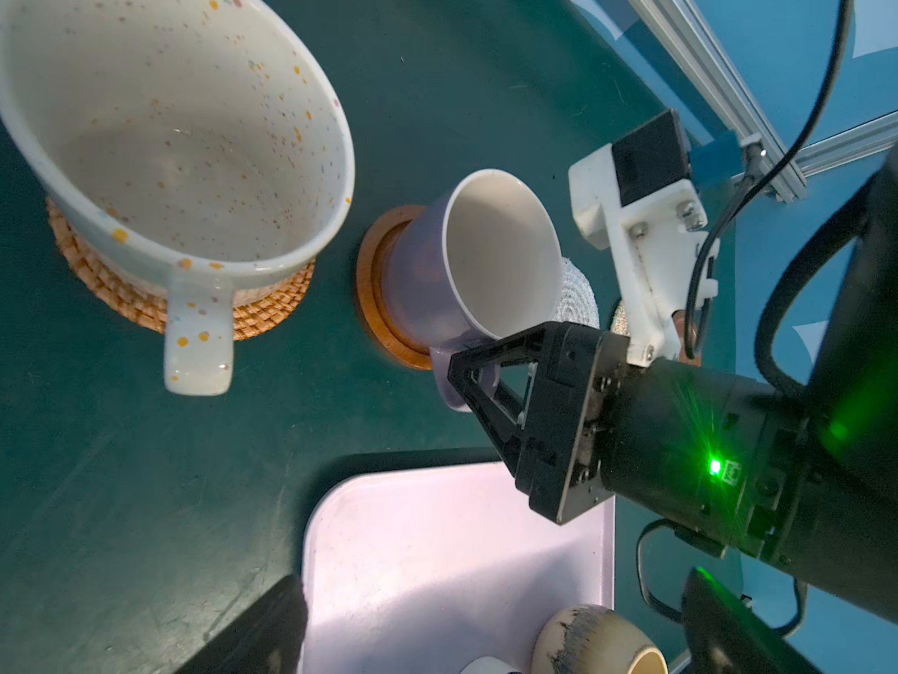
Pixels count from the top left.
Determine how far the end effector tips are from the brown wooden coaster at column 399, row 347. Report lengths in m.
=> 0.179 m
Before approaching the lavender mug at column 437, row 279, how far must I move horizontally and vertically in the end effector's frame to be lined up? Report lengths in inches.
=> Left: 1.0 in, up: 1.6 in
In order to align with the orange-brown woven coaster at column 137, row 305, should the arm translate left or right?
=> Left
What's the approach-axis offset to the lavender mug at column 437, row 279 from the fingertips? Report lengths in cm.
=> 12.3 cm
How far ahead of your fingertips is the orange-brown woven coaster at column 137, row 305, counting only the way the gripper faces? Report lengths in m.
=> 0.108 m
